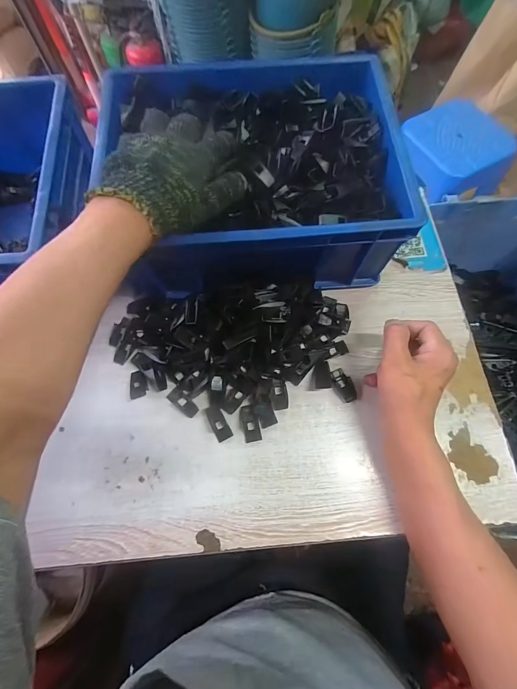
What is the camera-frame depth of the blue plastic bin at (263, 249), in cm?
40.0
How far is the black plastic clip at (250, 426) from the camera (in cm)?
37.0
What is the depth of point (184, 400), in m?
0.38
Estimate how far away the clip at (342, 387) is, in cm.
38.0
